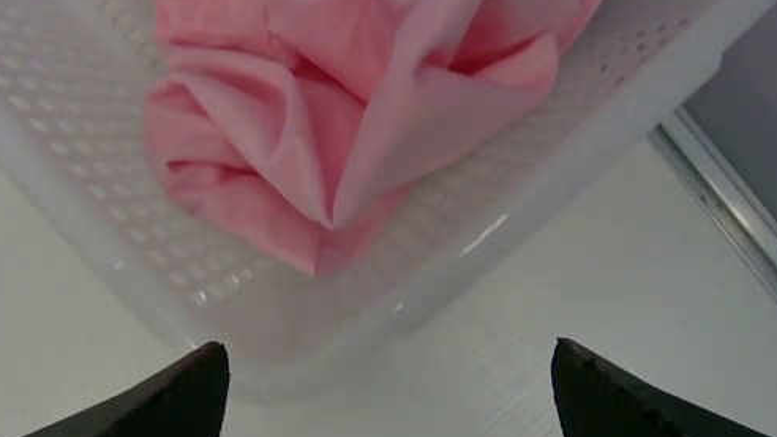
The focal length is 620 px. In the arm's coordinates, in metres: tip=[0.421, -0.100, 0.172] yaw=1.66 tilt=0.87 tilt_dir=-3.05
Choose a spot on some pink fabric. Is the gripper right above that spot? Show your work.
Pink fabric: pixel (357, 27)
Spot straight below the gripper: (393, 320)
Gap right in the picture: about -0.013 m
Gap up in the picture: about 0.108 m
Picture right, in the arm's axes = (cos(yaw), sin(yaw)) = (cos(1.66), sin(1.66)) = (-0.089, 0.996)
Picture up, in the arm's axes = (-sin(yaw), cos(yaw)) = (-0.996, -0.089)
Move = gap right * picture right + gap up * picture up = -0.013 * (-0.089, 0.996) + 0.108 * (-0.996, -0.089) = (-0.106, -0.023) m
Target = tip + move = (0.421, -0.100) + (-0.106, -0.023) = (0.315, -0.123) m
Length of the move = sqrt((-0.106)^2 + (-0.023)^2) = 0.108 m
Lined up (within 0.02 m)? 0.108 >= 0.02, so no
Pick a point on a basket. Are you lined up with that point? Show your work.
Basket: pixel (30, 43)
Spot straight below the gripper: (393, 320)
Gap right in the picture: about -0.146 m
Gap up in the picture: about 0.108 m
Picture right, in the arm's axes = (cos(yaw), sin(yaw)) = (cos(1.66), sin(1.66)) = (-0.089, 0.996)
Picture up, in the arm's axes = (-sin(yaw), cos(yaw)) = (-0.996, -0.089)
Move = gap right * picture right + gap up * picture up = -0.146 * (-0.089, 0.996) + 0.108 * (-0.996, -0.089) = (-0.095, -0.155) m
Target = tip + move = (0.421, -0.100) + (-0.095, -0.155) = (0.326, -0.255) m
Length of the move = sqrt((-0.095)^2 + (-0.155)^2) = 0.182 m
Lined up (within 0.02 m)? 0.182 >= 0.02, so no
